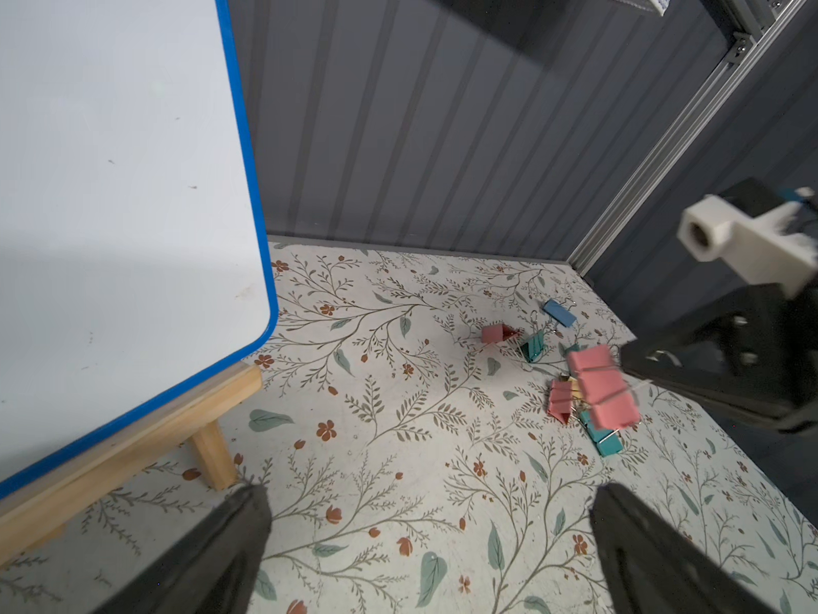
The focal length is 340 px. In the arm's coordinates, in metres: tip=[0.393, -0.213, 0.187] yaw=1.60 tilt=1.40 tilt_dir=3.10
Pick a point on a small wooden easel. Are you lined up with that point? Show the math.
Small wooden easel: pixel (159, 432)
Where the gripper would land, going straight down: below the picture
Offset right in the picture ≈ -0.100 m
Offset up in the picture ≈ 0.047 m
Picture right, in the arm's axes = (cos(yaw), sin(yaw)) = (cos(1.60), sin(1.60)) = (-0.029, 1.000)
Picture up, in the arm's axes = (-sin(yaw), cos(yaw)) = (-1.000, -0.029)
Move = offset right × picture right + offset up × picture up = -0.100 × (-0.029, 1.000) + 0.047 × (-1.000, -0.029) = (-0.044, -0.101) m
Goal = tip + move = (0.393, -0.213) + (-0.044, -0.101) = (0.349, -0.314) m
Length of the move = √((-0.044)² + (-0.101)²) = 0.110 m
Lined up (within 0.02 m)? 0.110 ≥ 0.02, so no
